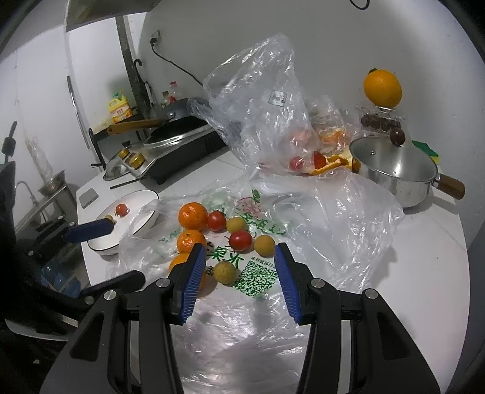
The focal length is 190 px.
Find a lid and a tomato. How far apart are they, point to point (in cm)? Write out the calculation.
Lid: at (397, 169), depth ~ 20.8 cm
Tomato: at (240, 240), depth ~ 22.3 cm
Gap in the image plane ~ 26.0 cm
Depth gap = 22.3 - 20.8 = 1.5 cm
Straight-line distance = sqrt(gap in the image plane**2 + depth gap**2) = sqrt(26.0**2 + 1.5**2) = 26.0 cm
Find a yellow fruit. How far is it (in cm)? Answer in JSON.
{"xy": [225, 272], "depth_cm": 18.8}
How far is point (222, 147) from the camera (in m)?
0.567
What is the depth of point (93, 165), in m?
0.954
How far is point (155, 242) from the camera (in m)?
0.259
